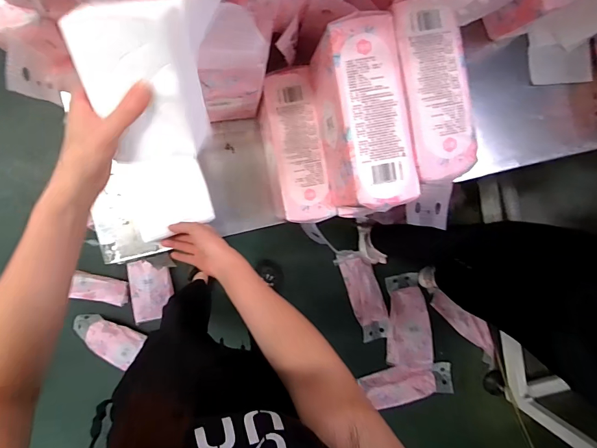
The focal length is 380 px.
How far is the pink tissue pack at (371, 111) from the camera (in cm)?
55.5
